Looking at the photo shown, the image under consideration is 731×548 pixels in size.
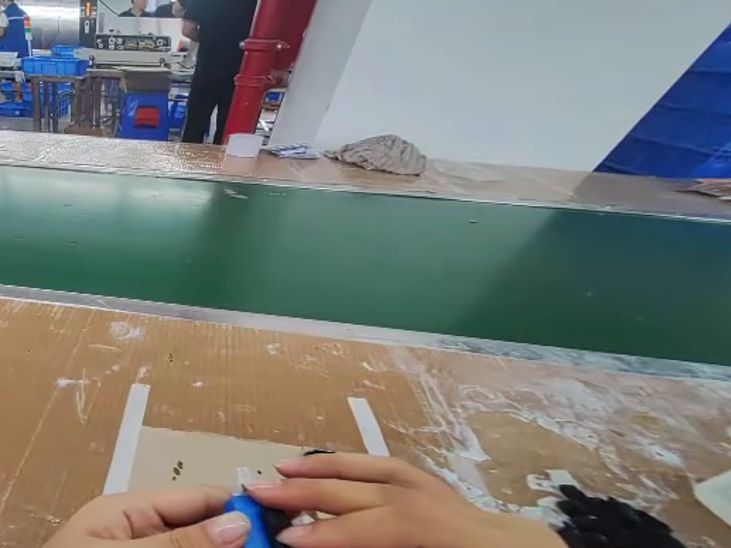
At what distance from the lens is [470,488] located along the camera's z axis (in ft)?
1.222

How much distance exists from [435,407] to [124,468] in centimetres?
27.0

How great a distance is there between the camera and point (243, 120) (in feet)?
6.597

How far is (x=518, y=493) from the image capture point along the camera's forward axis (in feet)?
1.265

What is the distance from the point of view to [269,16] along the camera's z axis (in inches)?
69.22

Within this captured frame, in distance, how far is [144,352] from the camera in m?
0.373

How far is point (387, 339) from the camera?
21.05 inches

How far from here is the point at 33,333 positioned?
1.115 feet

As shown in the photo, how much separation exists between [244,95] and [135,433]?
201.5cm

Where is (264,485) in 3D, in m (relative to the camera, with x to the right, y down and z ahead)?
(-0.030, 0.105, 0.171)

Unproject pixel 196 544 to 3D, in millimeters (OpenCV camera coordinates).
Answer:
(-48, 125, 143)

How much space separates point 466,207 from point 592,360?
3.069ft

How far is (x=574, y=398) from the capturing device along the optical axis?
53.2 centimetres

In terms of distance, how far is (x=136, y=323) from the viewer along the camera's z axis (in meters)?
0.410

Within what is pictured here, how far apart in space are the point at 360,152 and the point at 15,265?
4.389 ft

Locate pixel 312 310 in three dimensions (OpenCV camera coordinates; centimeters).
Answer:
(-14.2, 14.6, 160.2)
